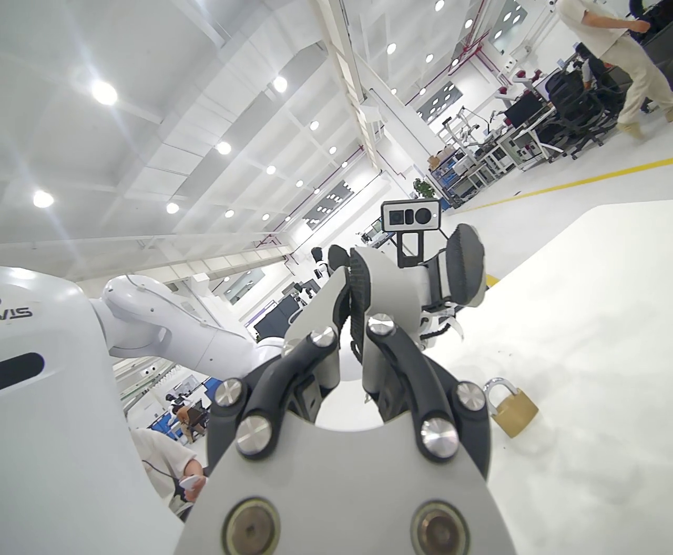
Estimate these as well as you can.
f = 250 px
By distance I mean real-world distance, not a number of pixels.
Straight-line distance, point 330,382 to point 600,400?
approx. 1.0 feet

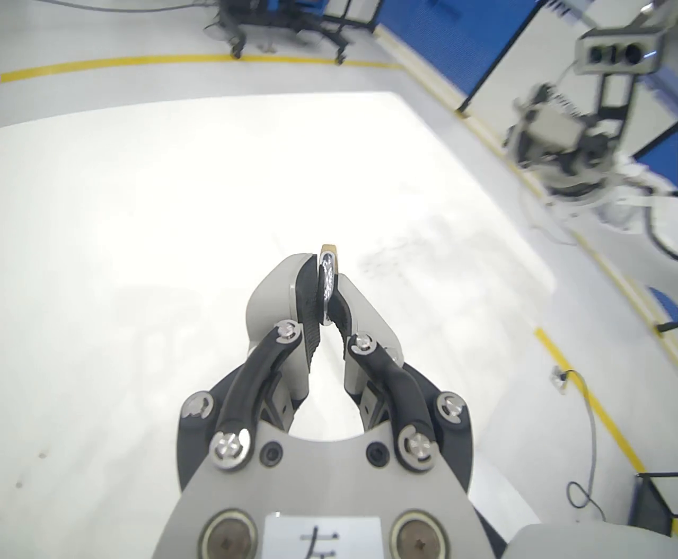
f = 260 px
Straight-line distance, point 517,58 to the lock at 329,265?
approx. 10.2 feet

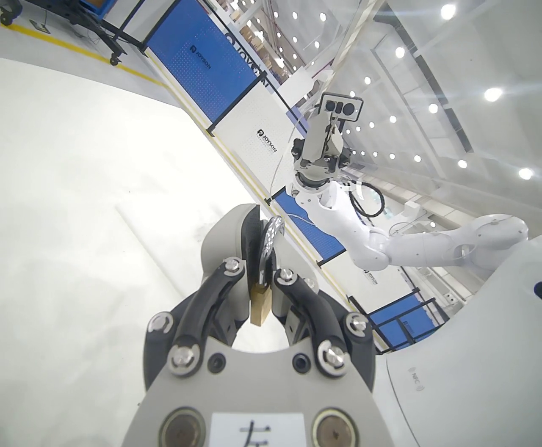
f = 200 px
Straight-line distance, point 376,164 to point 291,43?
approx. 13.3 feet

